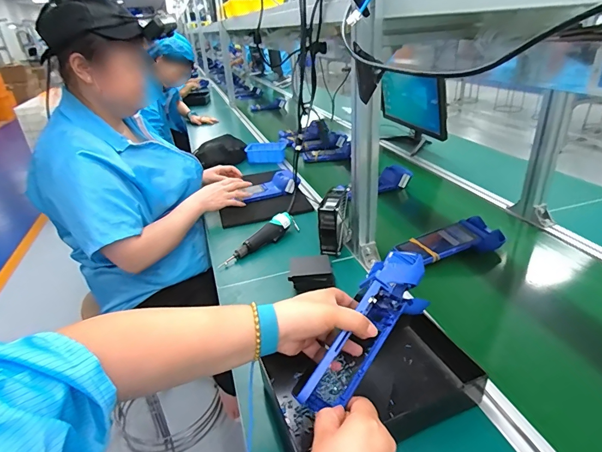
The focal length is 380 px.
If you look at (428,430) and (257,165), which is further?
(257,165)

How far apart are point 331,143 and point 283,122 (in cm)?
142.2

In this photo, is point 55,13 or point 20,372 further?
point 55,13

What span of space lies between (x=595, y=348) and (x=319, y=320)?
62.7 cm

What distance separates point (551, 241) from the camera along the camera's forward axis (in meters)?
0.86

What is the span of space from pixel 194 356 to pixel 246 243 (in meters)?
0.47

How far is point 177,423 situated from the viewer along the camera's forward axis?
1.21 metres

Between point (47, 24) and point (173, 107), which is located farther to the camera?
point (173, 107)

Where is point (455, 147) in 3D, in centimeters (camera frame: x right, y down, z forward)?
(59.9, -30.3, 146.9)

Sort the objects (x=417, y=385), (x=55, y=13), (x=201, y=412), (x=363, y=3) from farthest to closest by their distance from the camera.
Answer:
1. (x=201, y=412)
2. (x=55, y=13)
3. (x=363, y=3)
4. (x=417, y=385)

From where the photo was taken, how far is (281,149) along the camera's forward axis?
1.42 meters

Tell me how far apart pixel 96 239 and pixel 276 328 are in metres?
0.52

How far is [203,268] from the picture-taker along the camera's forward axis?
1022mm

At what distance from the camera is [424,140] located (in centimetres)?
146.3

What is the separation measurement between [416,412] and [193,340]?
0.27 m

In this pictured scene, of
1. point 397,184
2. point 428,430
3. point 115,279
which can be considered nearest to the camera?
point 428,430

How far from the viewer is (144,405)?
1.26 meters

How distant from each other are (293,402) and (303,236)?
1.633 feet

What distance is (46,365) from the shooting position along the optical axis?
0.32 metres

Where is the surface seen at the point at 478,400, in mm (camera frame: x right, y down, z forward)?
(226, 221, 482)

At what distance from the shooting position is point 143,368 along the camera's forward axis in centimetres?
37.8

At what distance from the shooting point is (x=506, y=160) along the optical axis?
1.39 metres

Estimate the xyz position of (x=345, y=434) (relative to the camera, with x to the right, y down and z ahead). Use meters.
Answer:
(0.040, 0.186, 0.340)
